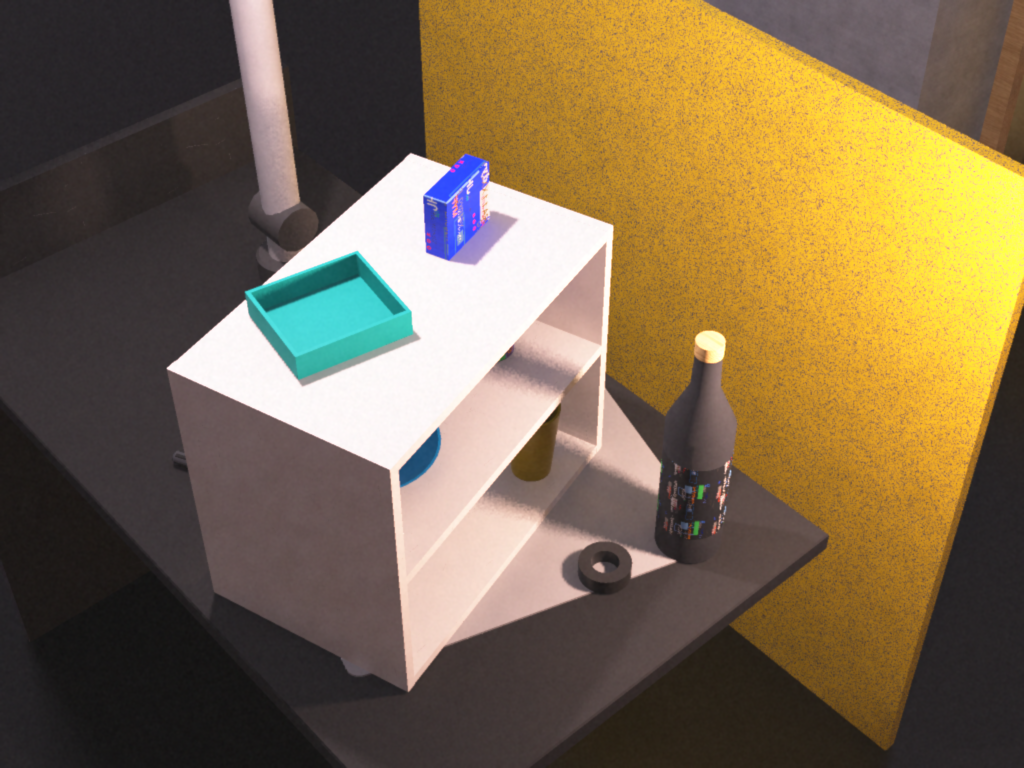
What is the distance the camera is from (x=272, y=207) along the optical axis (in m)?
2.011

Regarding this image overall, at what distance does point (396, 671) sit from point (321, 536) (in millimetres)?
183

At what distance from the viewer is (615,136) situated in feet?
7.123

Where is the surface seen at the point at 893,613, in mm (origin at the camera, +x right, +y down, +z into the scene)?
(545, 328, 2192)

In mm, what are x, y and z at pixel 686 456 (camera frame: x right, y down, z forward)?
(184, 76, 1614)

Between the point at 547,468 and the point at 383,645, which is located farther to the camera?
the point at 547,468

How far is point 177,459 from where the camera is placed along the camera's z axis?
72.08 inches

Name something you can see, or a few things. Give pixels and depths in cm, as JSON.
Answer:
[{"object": "bottle", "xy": [696, 460], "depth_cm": 161.4}, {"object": "tray", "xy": [329, 314], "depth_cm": 152.2}]

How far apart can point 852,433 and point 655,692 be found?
2.004 ft

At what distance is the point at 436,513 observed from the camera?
1.549 m

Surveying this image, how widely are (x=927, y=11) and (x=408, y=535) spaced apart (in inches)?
80.74

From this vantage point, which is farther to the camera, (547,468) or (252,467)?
(547,468)

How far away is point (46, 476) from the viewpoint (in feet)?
7.725

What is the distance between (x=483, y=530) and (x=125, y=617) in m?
1.044

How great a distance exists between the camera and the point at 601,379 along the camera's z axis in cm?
177.4

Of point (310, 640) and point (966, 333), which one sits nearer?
point (310, 640)

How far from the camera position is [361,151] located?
3.550 metres

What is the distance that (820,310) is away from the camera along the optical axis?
2.011 m
